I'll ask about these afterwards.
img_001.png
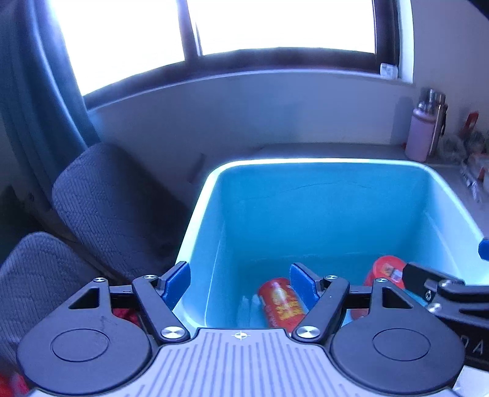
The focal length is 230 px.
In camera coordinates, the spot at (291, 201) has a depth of 28.0 centimeters.
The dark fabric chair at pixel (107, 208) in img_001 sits 61.0 centimeters from the camera.
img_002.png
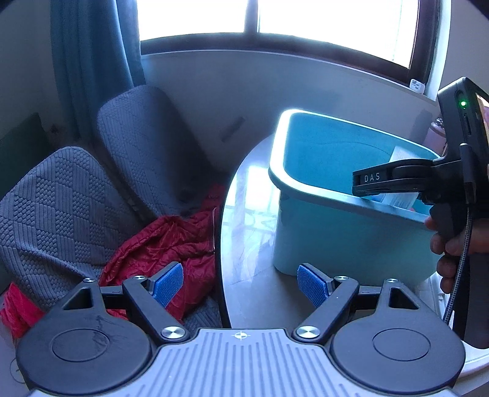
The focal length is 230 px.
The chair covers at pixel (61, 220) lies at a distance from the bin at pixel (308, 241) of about 50.5 centimeters.
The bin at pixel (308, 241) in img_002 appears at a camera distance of 25.3 centimeters.
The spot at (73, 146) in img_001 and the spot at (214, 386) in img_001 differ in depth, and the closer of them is the spot at (214, 386) in img_001.
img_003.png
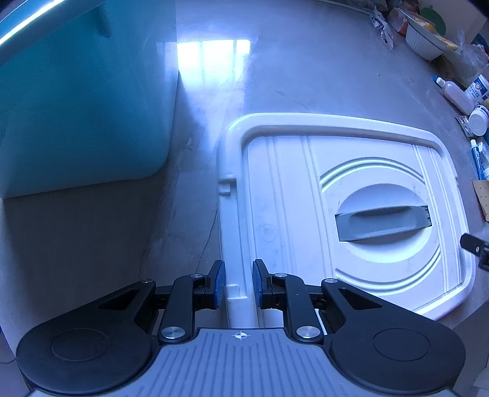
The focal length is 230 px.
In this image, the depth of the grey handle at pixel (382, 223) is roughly 17.7 centimeters.
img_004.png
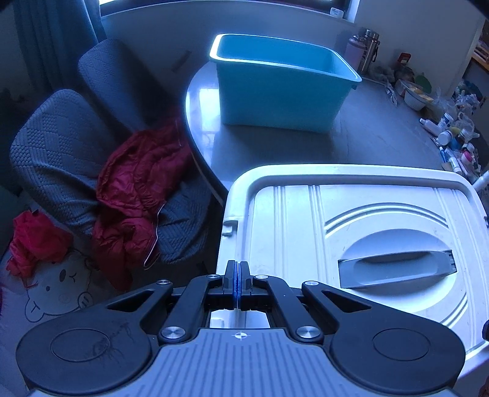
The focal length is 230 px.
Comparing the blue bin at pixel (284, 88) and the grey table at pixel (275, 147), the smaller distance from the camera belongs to the blue bin.
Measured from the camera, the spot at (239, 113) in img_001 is 64.9 centimeters away.
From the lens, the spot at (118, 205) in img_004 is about 65.3 centimeters away.
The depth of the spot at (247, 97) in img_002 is 75.2 centimeters.
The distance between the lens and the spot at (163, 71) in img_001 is 65.0 centimeters.
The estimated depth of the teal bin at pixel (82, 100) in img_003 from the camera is 7.8 centimeters.
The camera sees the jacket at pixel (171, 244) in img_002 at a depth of 62.8 centimeters.
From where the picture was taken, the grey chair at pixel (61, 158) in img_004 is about 51.3 centimeters away.
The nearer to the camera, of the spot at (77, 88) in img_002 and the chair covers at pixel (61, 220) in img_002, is the chair covers at pixel (61, 220) in img_002.
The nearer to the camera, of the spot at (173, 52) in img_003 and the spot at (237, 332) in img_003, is the spot at (237, 332) in img_003.
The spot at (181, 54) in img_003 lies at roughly 23.3 centimeters from the camera.
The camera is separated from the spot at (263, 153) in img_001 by 69.6 centimeters.
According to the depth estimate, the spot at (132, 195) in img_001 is 71.5 centimeters from the camera.
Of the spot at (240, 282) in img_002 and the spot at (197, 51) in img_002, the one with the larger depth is the spot at (197, 51) in img_002.
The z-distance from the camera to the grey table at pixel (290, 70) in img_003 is 23.8 centimeters.
